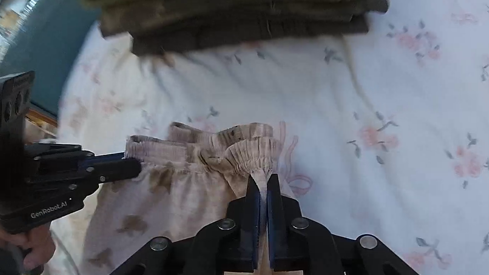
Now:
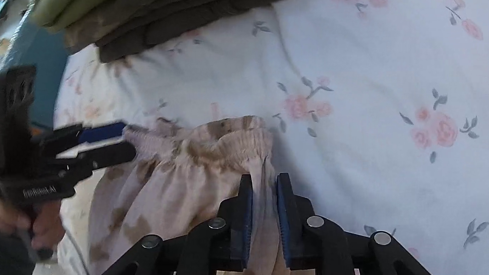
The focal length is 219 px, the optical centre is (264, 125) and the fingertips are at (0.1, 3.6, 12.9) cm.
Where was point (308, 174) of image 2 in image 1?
[376, 196]
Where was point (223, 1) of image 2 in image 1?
[299, 23]
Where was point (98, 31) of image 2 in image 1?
[151, 19]
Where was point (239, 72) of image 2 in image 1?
[310, 95]
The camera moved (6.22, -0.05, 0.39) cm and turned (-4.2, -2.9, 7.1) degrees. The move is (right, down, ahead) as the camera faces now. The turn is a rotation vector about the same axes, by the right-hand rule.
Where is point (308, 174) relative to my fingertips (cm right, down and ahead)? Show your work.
In image 1: (376, 196)
Lens distortion: too large to triangulate
Depth ≈ 12.4 cm
Right of the camera = (x - centre x) × depth / focal length = (308 - 264) × 12.4 / 219 = 2.5 cm
Down from the camera = (y - centre y) × depth / focal length = (174 - 125) × 12.4 / 219 = 2.8 cm
Offset = (right, down, depth) - fingertips = (2.5, 2.8, 12.4) - (0.1, 3.6, 12.9) = (2.4, -0.8, -0.5) cm
Between the fingers? maybe
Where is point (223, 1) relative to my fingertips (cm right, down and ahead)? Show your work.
In image 1: (299, 23)
Lens distortion: too large to triangulate
Depth ≈ 15.8 cm
Right of the camera ≈ -3.4 cm
Down from the camera ≈ -10.3 cm
Offset = (right, down, depth) - fingertips = (-3.4, -10.3, 15.8) - (0.1, 3.6, 12.9) = (-3.5, -13.9, 2.9) cm
Between the fingers? no
